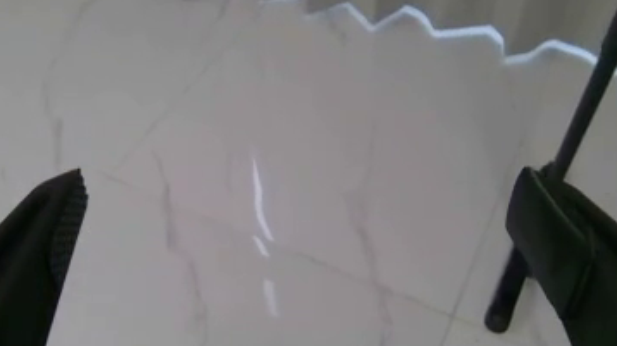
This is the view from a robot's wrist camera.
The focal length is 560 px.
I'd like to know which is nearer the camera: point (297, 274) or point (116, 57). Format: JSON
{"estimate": "point (297, 274)"}
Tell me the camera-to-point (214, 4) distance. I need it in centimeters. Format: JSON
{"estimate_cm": 164}
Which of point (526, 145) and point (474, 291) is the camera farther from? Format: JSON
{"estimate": "point (526, 145)"}
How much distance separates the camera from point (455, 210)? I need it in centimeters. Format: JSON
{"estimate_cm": 116}
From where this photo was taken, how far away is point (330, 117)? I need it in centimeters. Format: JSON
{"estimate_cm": 134}
